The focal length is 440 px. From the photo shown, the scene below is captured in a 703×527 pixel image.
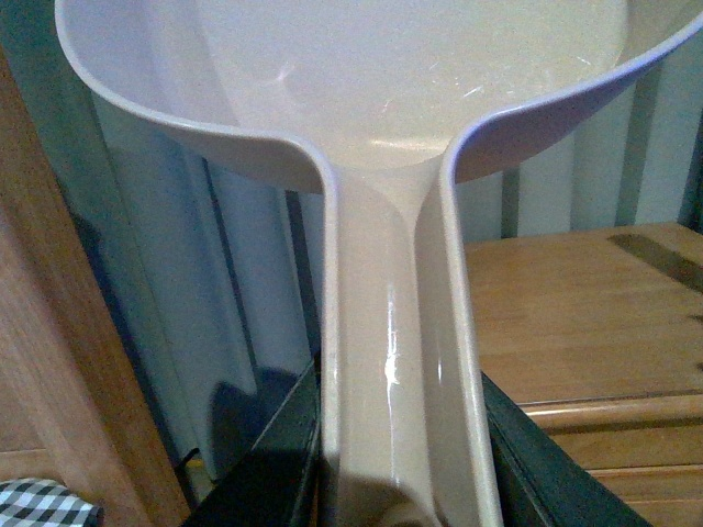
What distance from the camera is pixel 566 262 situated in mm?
669

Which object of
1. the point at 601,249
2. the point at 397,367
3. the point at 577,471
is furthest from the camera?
the point at 601,249

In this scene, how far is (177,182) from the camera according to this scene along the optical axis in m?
0.73

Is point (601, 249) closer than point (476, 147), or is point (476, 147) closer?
point (476, 147)

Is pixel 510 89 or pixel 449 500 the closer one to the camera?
pixel 449 500

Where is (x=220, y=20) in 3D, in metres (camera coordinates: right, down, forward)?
(-0.057, -0.110, 0.191)

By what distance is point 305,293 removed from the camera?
837mm

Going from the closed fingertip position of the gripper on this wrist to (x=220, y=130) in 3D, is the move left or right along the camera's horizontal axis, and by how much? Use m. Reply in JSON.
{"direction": "left", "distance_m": 0.037}

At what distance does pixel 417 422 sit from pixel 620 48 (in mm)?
158

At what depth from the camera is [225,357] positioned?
880 mm

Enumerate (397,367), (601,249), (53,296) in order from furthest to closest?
(601,249), (53,296), (397,367)

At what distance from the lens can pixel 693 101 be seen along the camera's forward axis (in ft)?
2.17

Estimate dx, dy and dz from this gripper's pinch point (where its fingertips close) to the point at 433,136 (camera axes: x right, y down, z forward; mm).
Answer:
(23, -73, 67)

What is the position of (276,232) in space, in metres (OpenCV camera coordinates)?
(-0.128, -0.065, 0.754)

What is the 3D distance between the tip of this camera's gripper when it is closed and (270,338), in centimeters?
74.6

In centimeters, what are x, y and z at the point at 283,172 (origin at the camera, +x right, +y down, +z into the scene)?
(-1.7, -2.5, 11.1)

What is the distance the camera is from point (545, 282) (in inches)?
24.39

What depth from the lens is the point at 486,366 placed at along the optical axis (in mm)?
475

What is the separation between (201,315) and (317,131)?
2.363 feet

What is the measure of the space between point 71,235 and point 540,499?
1.275 feet

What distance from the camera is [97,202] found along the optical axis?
0.74m

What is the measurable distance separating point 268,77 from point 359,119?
4.5 cm

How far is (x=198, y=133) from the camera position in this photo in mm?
98

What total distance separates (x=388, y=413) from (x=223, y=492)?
34 mm

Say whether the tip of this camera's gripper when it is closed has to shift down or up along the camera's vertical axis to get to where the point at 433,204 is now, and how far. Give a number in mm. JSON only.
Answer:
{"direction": "up", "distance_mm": 35}

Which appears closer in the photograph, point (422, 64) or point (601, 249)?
point (422, 64)

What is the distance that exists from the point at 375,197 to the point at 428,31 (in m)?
0.11
